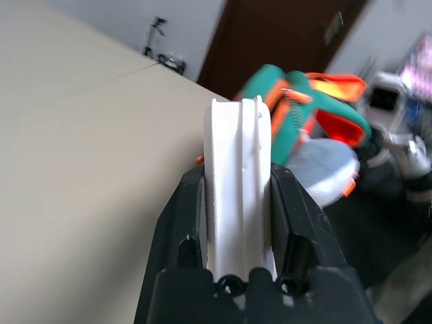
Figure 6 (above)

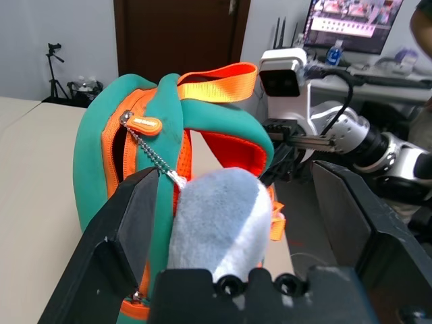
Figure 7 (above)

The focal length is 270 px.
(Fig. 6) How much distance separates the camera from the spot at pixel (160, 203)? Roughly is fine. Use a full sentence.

Measured from the camera, the spot at pixel (160, 203) is 42 cm away.

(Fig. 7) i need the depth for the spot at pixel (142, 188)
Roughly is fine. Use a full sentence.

The range from the camera to the spot at pixel (142, 188) is 10 cm.

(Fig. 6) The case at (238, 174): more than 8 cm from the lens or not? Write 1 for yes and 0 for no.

1

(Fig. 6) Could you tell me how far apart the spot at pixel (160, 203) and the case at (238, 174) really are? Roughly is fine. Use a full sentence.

From the spot at pixel (160, 203) to the case at (238, 174) it is 33 cm.

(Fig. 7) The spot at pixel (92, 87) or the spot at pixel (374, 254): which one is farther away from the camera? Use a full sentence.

Of the two, the spot at pixel (92, 87) and the spot at pixel (374, 254), the farther is the spot at pixel (92, 87).

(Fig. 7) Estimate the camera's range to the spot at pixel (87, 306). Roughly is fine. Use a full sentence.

The depth at the spot at pixel (87, 306) is 7 cm.

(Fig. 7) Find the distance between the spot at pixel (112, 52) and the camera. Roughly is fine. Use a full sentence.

The spot at pixel (112, 52) is at a depth of 212 cm.

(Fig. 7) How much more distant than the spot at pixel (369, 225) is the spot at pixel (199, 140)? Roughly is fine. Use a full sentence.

The distance from the camera to the spot at pixel (199, 140) exceeds that to the spot at pixel (369, 225) by 60 cm.

